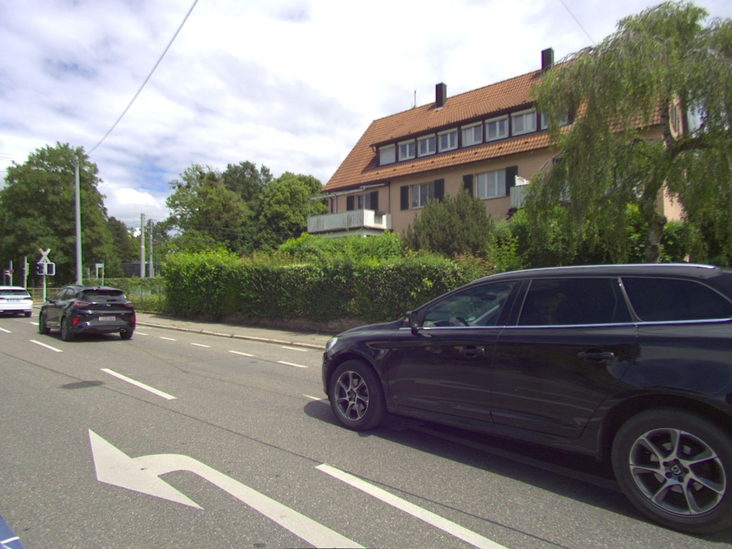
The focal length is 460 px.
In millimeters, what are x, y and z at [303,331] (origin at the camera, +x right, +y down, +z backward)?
(-2006, 1745, -14419)

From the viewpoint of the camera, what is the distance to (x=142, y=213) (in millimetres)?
38057

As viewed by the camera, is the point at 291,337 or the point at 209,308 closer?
the point at 291,337

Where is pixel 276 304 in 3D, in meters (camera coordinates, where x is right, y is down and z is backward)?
(-3.05, 0.99, -15.21)

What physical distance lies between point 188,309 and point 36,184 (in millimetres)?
42891

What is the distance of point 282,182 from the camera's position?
63.5 metres

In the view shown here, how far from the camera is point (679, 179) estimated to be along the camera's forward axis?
904 cm

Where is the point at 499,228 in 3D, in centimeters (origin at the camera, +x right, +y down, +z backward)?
(506, -170, -1781)

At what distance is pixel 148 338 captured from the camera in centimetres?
1279

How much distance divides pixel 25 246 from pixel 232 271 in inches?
1777

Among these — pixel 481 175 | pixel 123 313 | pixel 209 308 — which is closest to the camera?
pixel 123 313

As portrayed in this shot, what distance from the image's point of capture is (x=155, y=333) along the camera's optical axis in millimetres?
14425

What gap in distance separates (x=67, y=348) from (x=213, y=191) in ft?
159

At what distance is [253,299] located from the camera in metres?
15.9

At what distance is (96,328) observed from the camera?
11.4m

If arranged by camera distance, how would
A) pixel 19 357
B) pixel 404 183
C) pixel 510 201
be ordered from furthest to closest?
pixel 404 183, pixel 510 201, pixel 19 357

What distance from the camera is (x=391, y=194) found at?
25.6 metres

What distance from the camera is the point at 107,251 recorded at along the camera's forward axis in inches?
2134

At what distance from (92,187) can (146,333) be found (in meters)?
48.9

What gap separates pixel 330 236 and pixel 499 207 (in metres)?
8.92

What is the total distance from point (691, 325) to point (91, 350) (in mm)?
10681

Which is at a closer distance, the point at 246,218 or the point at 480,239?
the point at 480,239
